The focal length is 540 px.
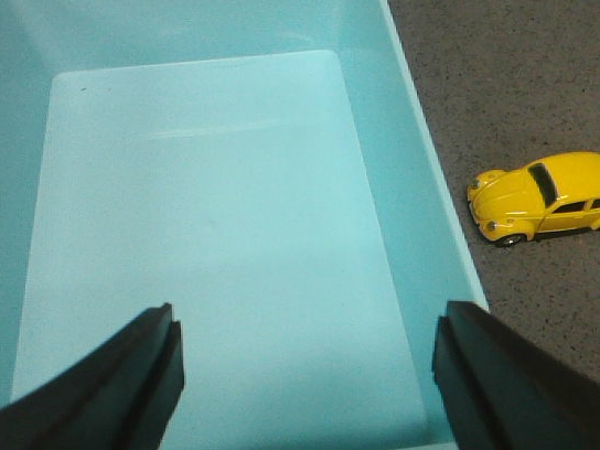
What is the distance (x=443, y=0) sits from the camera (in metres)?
0.46

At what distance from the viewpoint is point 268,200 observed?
0.35m

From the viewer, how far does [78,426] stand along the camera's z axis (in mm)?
76

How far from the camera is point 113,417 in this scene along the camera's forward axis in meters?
0.09

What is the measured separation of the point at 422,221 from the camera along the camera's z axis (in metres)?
0.26

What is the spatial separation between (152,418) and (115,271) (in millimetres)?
241

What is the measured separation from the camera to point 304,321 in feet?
1.03

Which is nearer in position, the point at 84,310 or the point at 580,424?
the point at 580,424

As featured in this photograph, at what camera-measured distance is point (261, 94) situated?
0.40 m

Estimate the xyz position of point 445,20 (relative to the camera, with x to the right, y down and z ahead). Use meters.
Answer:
(0.119, -0.168, 0.443)

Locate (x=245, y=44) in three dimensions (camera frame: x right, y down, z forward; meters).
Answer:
(-0.041, -0.136, 0.406)

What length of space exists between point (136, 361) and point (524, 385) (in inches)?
2.47

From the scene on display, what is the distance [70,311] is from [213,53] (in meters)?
0.21

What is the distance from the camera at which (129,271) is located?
12.93 inches

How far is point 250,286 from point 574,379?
0.26 meters

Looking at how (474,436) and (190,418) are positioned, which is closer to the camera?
(474,436)

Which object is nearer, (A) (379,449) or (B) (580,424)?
(B) (580,424)

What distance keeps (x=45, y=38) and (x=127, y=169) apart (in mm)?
109

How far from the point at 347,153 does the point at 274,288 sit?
11.2 centimetres

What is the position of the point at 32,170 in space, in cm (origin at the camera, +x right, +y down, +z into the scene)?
(-17.2, -3.5, 35.2)

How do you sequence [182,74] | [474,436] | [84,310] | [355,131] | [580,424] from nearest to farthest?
[580,424], [474,436], [84,310], [355,131], [182,74]

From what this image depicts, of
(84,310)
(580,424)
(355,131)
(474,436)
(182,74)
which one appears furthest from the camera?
(182,74)

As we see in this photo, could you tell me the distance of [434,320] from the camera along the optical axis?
0.27m
